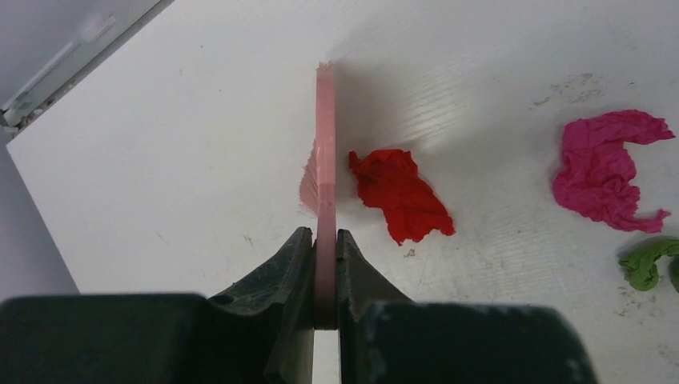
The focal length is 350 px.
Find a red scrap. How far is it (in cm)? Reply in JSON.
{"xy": [595, 191], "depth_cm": 21.1}
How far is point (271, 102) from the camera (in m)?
0.29
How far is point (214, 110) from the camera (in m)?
0.32
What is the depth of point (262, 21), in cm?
27.9
